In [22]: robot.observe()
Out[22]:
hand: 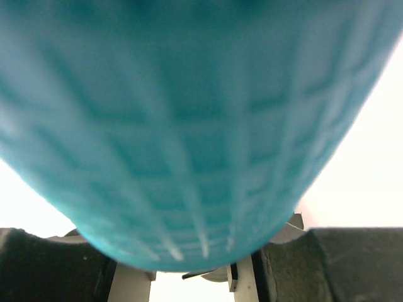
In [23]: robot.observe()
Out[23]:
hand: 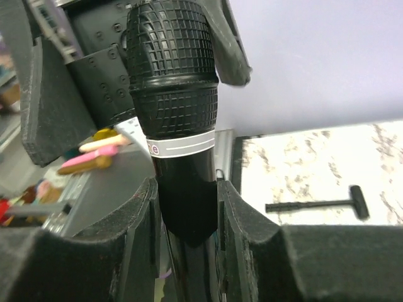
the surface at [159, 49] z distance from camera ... 10.0 centimetres.
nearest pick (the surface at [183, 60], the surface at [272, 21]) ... The surface at [183, 60].
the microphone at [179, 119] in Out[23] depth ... 10.8 centimetres.
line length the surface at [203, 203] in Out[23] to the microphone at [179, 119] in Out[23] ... 4.4 centimetres.
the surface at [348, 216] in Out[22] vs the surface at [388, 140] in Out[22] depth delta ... 8.6 centimetres.
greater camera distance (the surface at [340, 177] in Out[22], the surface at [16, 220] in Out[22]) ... The surface at [16, 220] in Out[22].
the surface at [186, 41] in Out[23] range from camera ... 10.1 centimetres.
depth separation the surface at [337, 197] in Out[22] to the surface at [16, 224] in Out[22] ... 9.4 centimetres.
